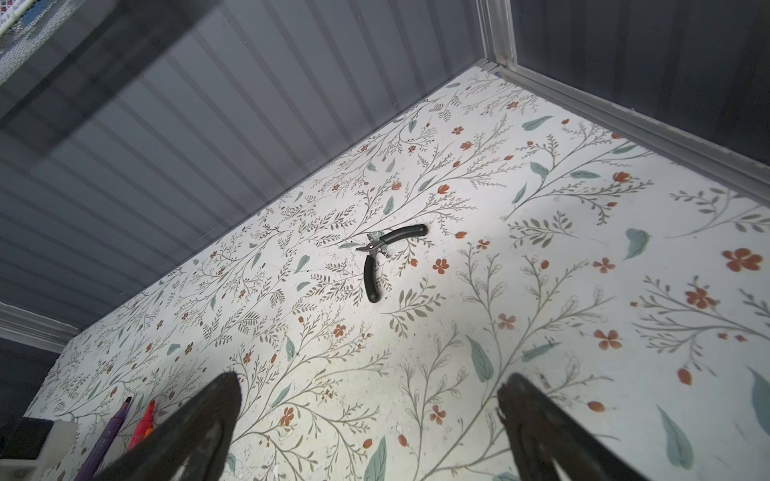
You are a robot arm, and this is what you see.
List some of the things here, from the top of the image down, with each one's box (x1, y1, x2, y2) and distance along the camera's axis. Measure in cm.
1. black pliers: [356, 224, 428, 303]; 33.2 cm
2. purple marker: [75, 397, 132, 481]; 36.3 cm
3. red marker: [128, 400, 155, 450]; 35.1 cm

